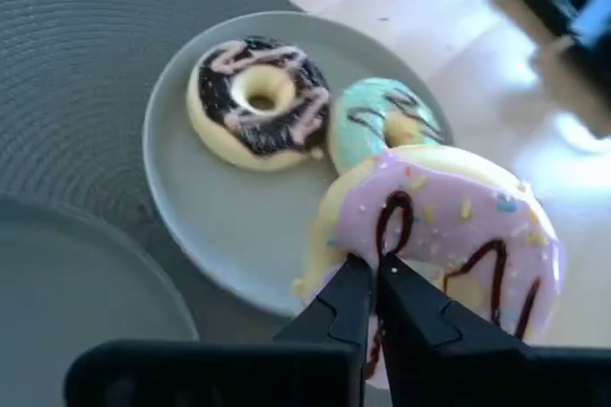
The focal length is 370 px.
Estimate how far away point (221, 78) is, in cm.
19.9
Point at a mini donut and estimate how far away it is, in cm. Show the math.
Location: (254, 69)
Edges: (187, 103), (328, 103)
Size in the image = 328 - 187 = 141 px
True size: about 7.9 cm
Distance from the camera = focal length * true size / size in the image = 370 * 7.9 / 141 = 20.7 cm
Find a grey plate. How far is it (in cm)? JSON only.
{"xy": [237, 213], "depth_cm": 20.6}
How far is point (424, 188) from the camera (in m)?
0.096
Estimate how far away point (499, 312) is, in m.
0.099
